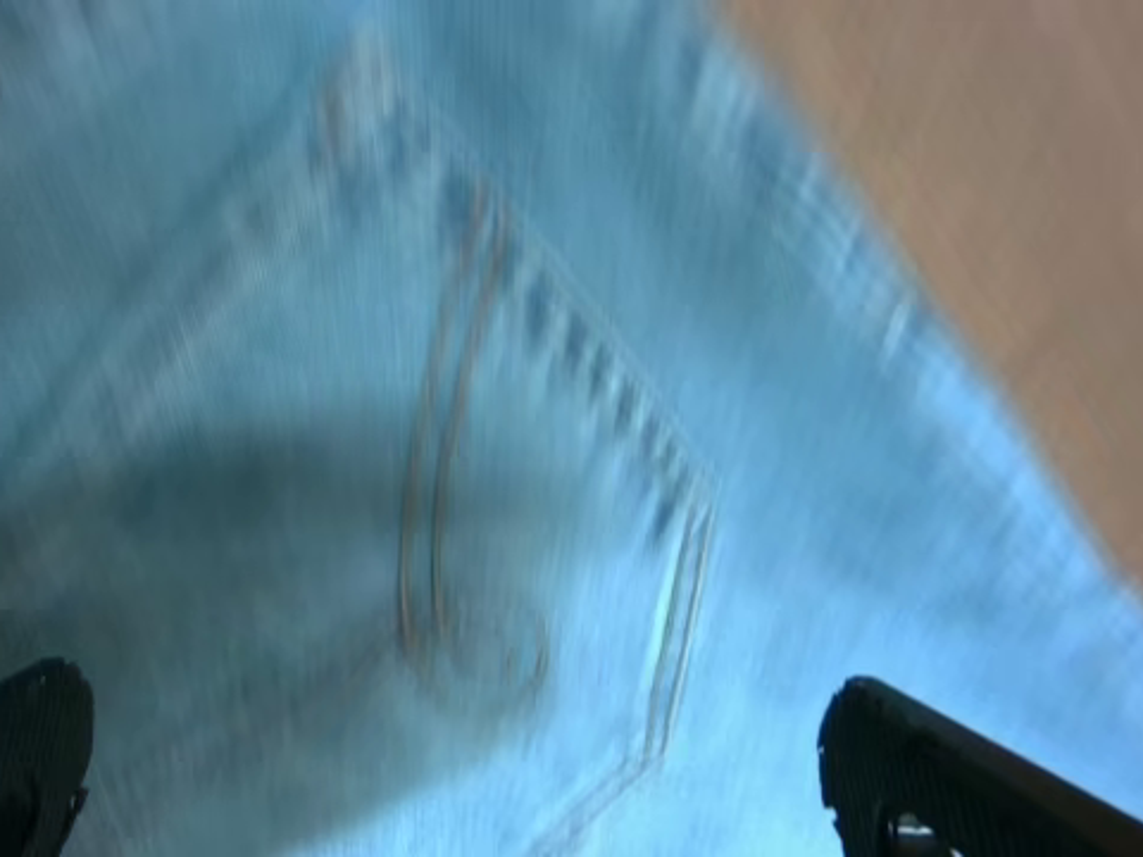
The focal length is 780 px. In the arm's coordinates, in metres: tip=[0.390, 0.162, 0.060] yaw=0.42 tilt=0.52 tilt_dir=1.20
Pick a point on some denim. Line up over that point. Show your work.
Denim: pixel (334, 365)
Going straight down, the gripper lands at: (332, 566)
Error right in the picture ≈ 0.000 m
Error up in the picture ≈ 0.040 m
Picture right, in the arm's axes = (cos(yaw), sin(yaw)) = (cos(0.42), sin(0.42)) = (0.913, 0.408)
Picture up, in the arm's axes = (-sin(yaw), cos(yaw)) = (-0.408, 0.913)
Move = error right · picture right + error up · picture up = 0.000 · (0.913, 0.408) + 0.040 · (-0.408, 0.913) = (-0.016, 0.037) m
Goal = tip + move = (0.390, 0.162) + (-0.016, 0.037) = (0.374, 0.199) m
Distance to move = √((-0.016)² + 0.037²) = 0.040 m
Lined up before moving (within 0.02 m)? 0.040 ≥ 0.02, so no
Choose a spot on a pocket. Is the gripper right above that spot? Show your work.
Pocket: pixel (346, 527)
Going straight down, the gripper lands at: (332, 566)
Error right in the picture ≈ 0.003 m
Error up in the picture ≈ 0.007 m
Picture right, in the arm's axes = (cos(yaw), sin(yaw)) = (cos(0.42), sin(0.42)) = (0.913, 0.408)
Picture up, in the arm's axes = (-sin(yaw), cos(yaw)) = (-0.408, 0.913)
Move = error right · picture right + error up · picture up = 0.003 · (0.913, 0.408) + 0.007 · (-0.408, 0.913) = (0.000, 0.008) m
Goal = tip + move = (0.390, 0.162) + (0.000, 0.008) = (0.390, 0.170) m
Distance to move = √(0.000² + 0.008²) = 0.008 m
Lined up (within 0.02 m)? 0.008 < 0.02, so yes
